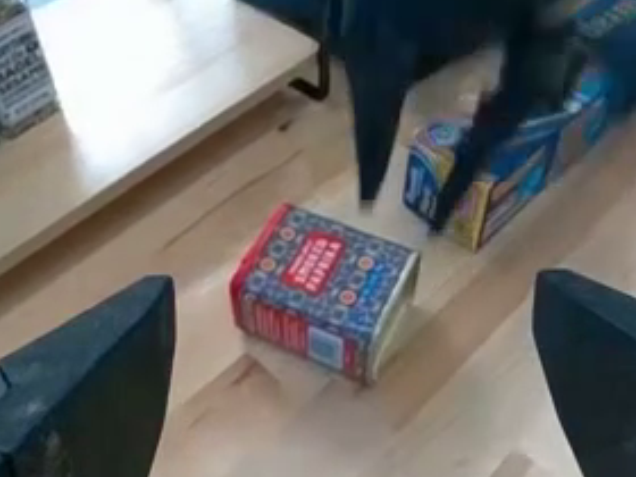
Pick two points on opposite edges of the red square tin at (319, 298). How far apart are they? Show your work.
Real span ≈ 7.1 cm
Endpoints: (298, 356), (346, 226)
Span in pixels = √((346 - 298)² + (356 - 226)²) = 139 px
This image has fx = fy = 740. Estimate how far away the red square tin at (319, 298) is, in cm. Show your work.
Depth = focal length × real span / span in pixels = 740 × 7.1 / 139 = 37.8 cm
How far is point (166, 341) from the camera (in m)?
0.101
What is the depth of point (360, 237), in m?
0.377
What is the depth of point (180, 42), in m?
0.525
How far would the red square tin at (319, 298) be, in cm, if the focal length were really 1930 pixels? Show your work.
Depth = focal length × real span / span in pixels = 1930 × 7.1 / 139 = 98.6 cm
